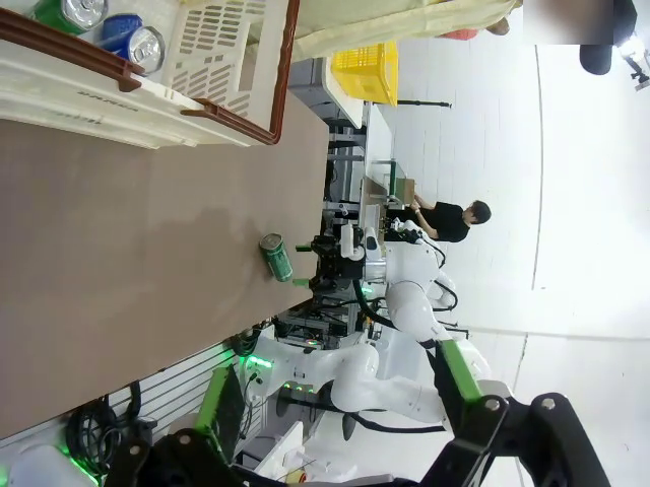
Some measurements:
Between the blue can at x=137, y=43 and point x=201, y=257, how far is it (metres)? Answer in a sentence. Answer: They're about 0.428 meters apart.
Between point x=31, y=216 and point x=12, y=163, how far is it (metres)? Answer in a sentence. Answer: They're about 0.064 meters apart.
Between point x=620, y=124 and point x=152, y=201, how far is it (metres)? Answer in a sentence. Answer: They're about 5.513 meters apart.
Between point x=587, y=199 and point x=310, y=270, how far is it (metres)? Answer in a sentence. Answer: They're about 4.419 meters apart.
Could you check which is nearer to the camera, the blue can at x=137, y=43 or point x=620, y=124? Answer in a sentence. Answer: The blue can at x=137, y=43 is nearer.
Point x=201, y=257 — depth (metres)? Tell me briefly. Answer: Approximately 0.641 meters.
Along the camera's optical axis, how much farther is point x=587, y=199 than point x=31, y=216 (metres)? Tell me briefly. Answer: 3.595 meters behind.
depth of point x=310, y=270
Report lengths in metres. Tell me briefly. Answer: Roughly 1.205 meters.
